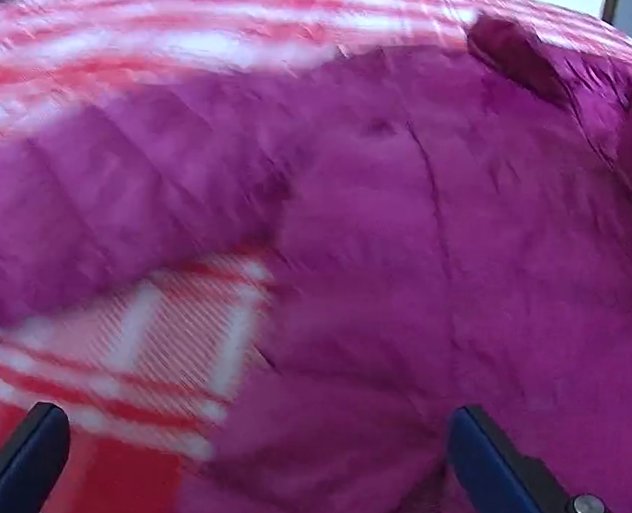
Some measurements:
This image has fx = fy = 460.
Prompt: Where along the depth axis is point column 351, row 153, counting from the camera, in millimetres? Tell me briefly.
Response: Roughly 215 millimeters from the viewpoint.

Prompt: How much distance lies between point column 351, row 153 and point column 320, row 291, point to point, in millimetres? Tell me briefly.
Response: It's about 83 millimeters.

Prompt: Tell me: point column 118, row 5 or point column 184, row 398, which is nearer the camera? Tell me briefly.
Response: Point column 184, row 398 is closer.

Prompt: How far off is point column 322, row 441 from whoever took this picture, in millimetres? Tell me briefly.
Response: Approximately 122 millimeters.

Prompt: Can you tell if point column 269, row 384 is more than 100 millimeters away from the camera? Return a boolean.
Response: True

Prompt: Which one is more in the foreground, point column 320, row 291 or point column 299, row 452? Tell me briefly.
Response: Point column 299, row 452 is closest.

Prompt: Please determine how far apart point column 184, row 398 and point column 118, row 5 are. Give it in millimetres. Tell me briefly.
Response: About 645 millimeters apart.

